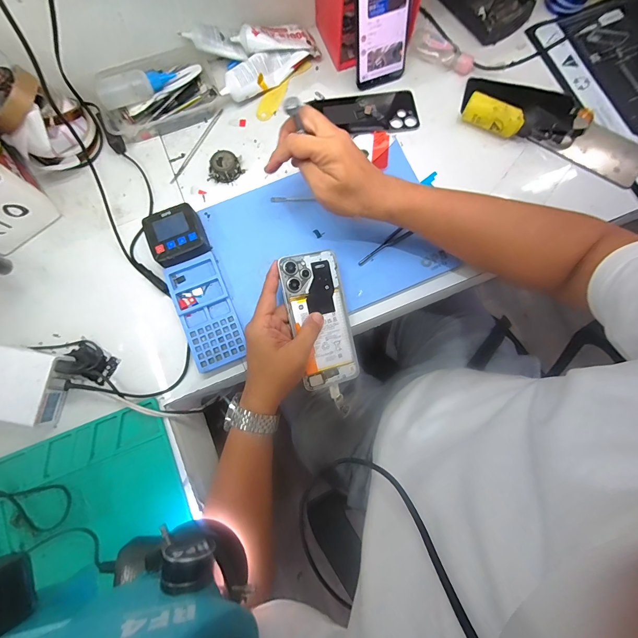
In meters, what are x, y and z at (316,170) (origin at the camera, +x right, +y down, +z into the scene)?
(-0.002, -0.156, 0.341)

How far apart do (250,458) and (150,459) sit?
135 mm

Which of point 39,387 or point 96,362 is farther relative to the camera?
point 96,362

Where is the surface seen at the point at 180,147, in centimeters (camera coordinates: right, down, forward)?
(-20.9, -25.8, 48.8)

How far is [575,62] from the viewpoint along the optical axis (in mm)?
493

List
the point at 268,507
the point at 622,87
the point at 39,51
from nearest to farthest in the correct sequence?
the point at 268,507 < the point at 39,51 < the point at 622,87

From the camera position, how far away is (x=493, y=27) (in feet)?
1.587

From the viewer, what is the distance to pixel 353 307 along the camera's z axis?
432 millimetres

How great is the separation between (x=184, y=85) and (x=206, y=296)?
1.102 ft

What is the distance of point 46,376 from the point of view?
393mm

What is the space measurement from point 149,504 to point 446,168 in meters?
0.601

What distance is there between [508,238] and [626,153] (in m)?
0.308

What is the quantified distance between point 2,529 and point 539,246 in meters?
0.702

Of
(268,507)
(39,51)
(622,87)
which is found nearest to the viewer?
(268,507)

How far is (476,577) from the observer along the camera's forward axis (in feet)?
0.641

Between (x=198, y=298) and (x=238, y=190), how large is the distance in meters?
0.172

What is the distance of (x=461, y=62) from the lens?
0.488 meters

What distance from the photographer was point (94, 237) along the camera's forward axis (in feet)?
1.548

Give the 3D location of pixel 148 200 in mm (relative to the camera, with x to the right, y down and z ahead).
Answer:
(-246, -171, 468)

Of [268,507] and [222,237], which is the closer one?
[268,507]

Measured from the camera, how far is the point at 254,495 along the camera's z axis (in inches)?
14.45

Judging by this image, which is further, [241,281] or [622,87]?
[622,87]

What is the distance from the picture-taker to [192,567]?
0.202m
